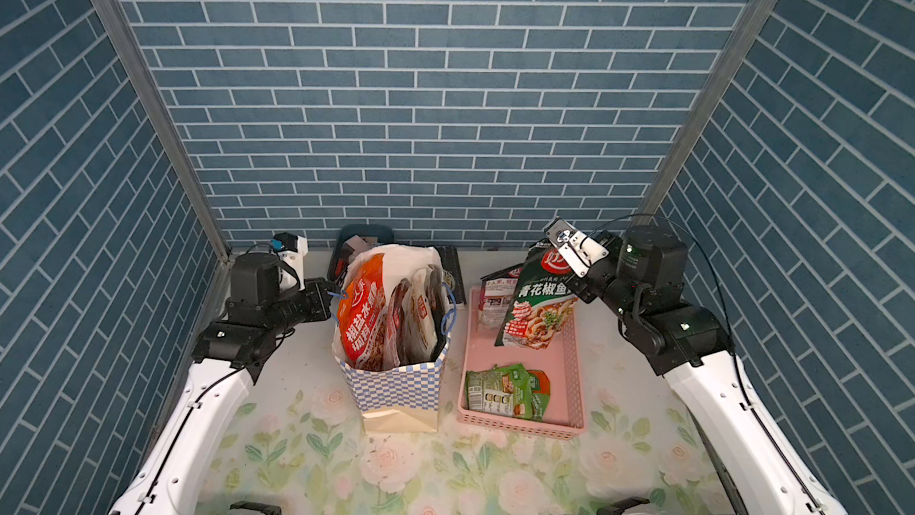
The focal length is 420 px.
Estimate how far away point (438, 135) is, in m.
1.003
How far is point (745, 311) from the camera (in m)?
0.839
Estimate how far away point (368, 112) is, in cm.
95.7
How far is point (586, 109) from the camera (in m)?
0.952
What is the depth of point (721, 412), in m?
0.434
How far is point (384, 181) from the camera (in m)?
1.101
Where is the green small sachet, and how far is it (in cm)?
(517, 390), 90.6 cm
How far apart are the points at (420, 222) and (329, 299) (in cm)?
54.8
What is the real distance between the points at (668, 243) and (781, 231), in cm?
45.4
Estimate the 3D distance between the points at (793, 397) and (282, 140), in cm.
114.2
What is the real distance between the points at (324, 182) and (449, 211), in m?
0.346
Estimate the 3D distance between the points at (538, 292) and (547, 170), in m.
0.442
